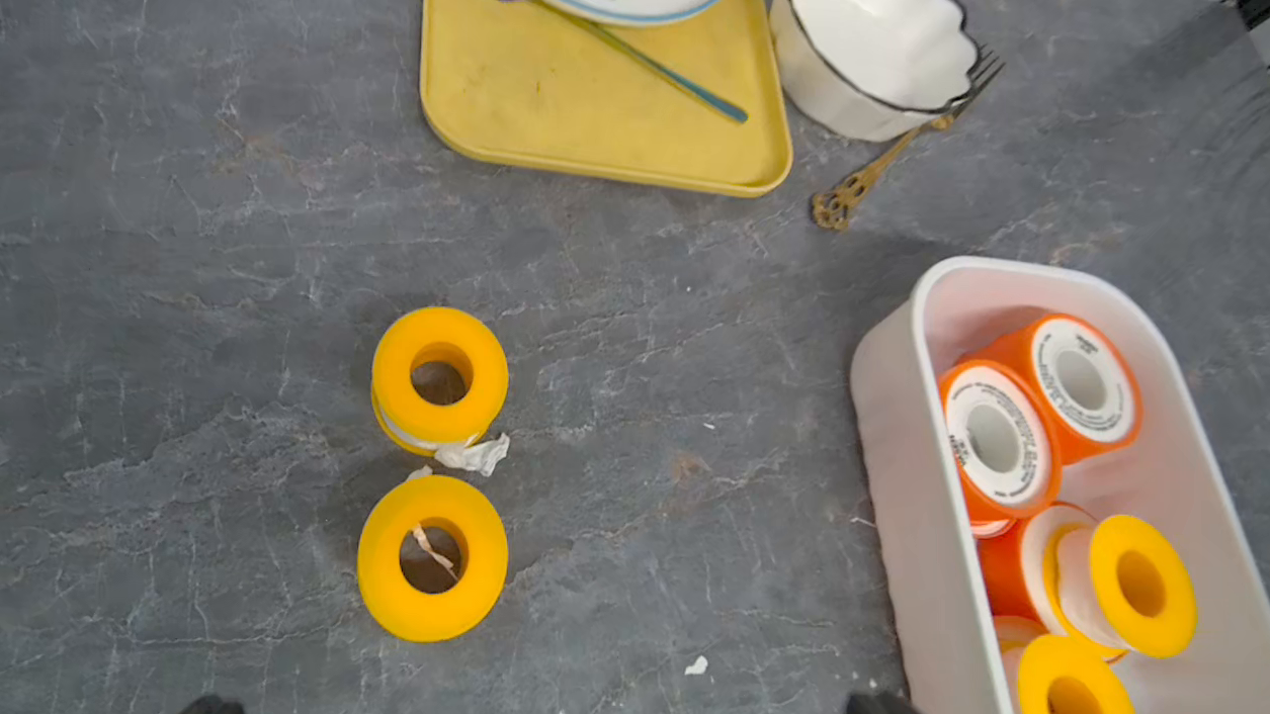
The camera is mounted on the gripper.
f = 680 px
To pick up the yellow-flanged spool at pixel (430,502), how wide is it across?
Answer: Approx. 5.7 centimetres
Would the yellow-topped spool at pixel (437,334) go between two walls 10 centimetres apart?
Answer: Yes
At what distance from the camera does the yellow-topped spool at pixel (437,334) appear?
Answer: Approx. 29.7 centimetres
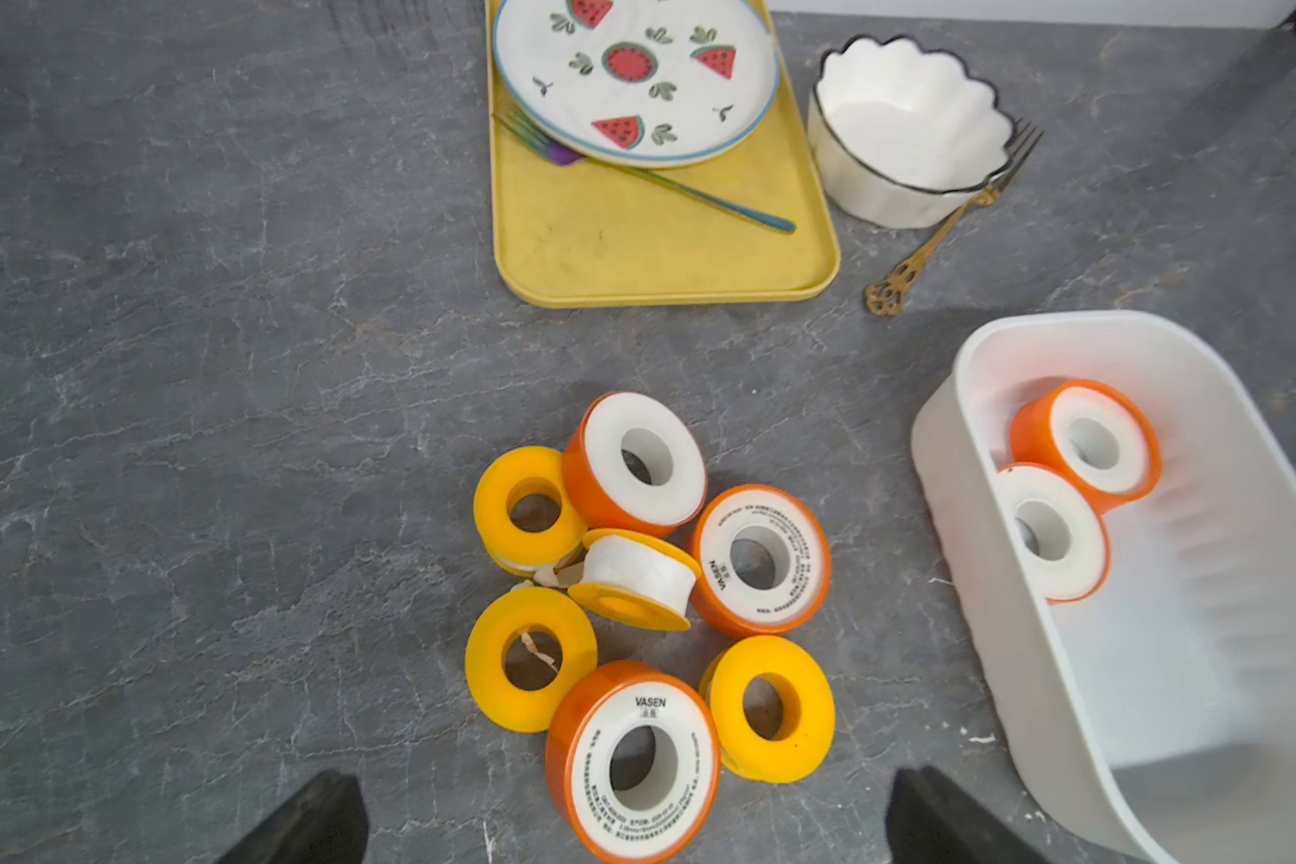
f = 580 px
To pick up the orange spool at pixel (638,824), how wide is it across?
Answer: Approx. 7.6 centimetres
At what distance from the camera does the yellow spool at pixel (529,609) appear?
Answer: Approx. 26.4 centimetres
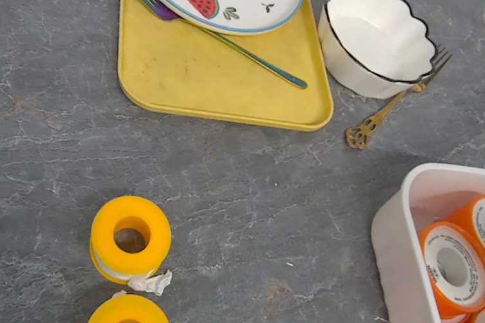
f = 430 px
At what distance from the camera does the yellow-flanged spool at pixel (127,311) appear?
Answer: Approx. 29.1 centimetres
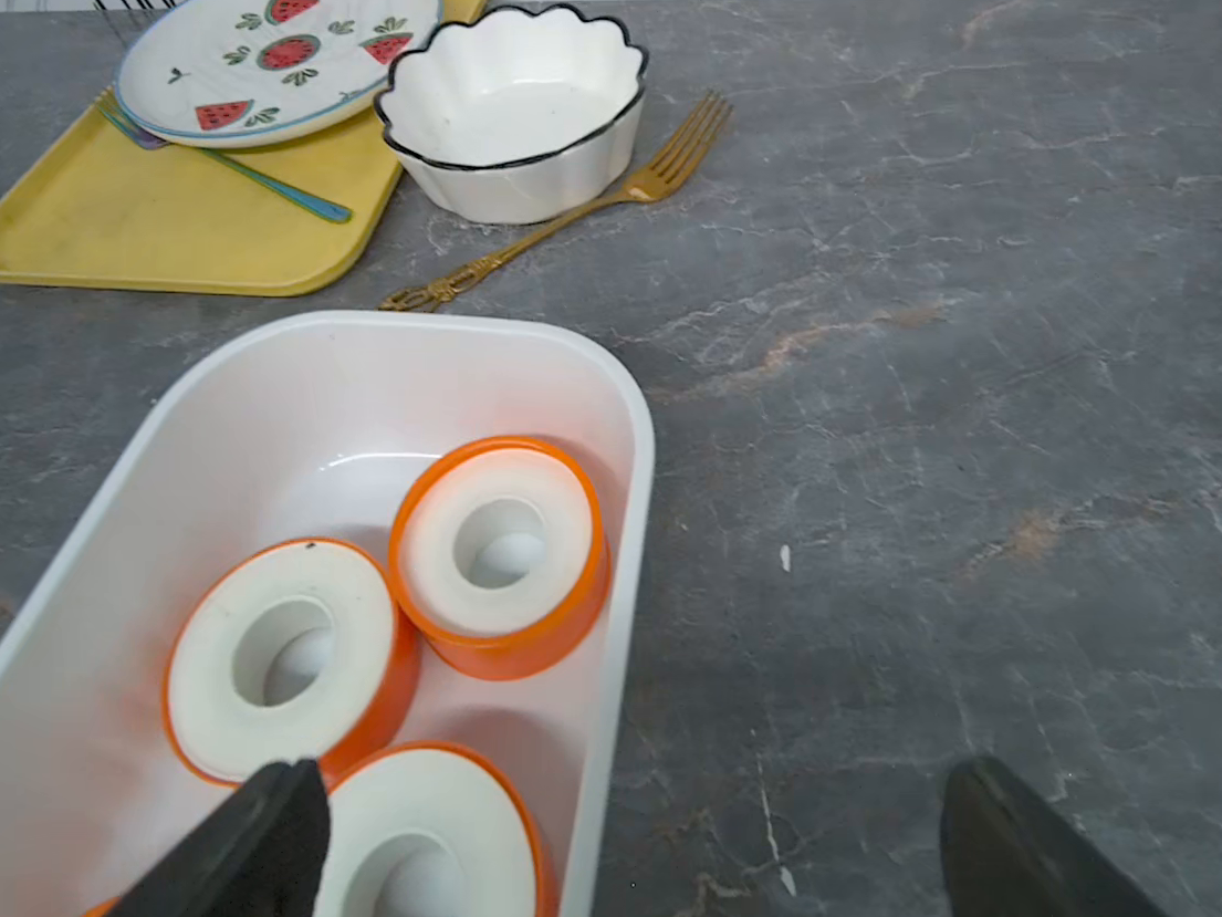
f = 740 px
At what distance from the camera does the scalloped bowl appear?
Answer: Approx. 42.6 centimetres
